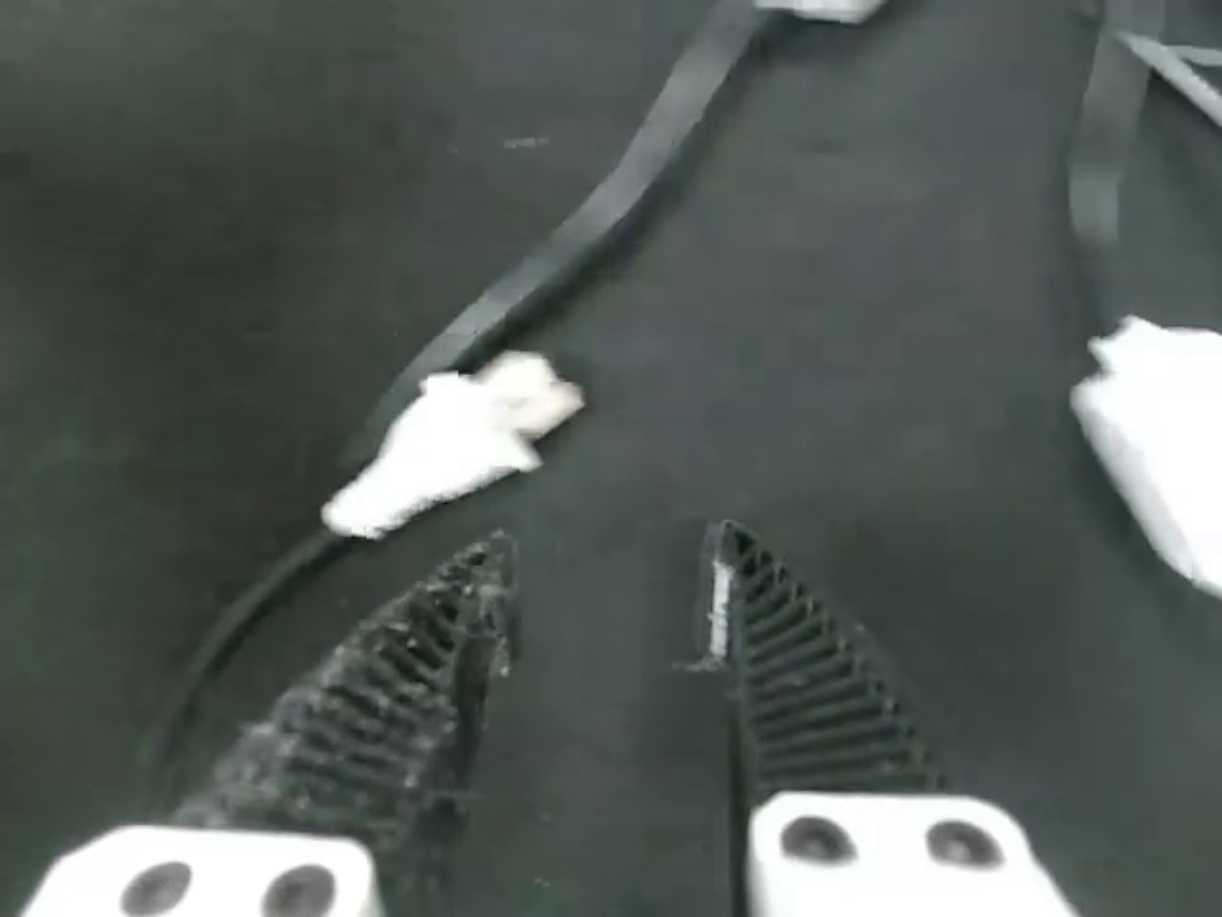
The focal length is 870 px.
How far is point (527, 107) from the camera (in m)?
0.18
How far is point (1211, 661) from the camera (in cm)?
19.4
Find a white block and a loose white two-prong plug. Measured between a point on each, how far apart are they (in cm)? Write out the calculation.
White block: at (1158, 428), depth: about 17.6 cm
Loose white two-prong plug: at (447, 444), depth: about 17.4 cm
Gap across the image: about 14.3 cm
Depth gap = 17.6 - 17.4 = 0.2 cm
Distance = sqrt(gap across the image^2 + depth gap^2) = sqrt(14.3^2 + 0.2^2) = 14.3 cm
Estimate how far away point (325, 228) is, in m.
0.18
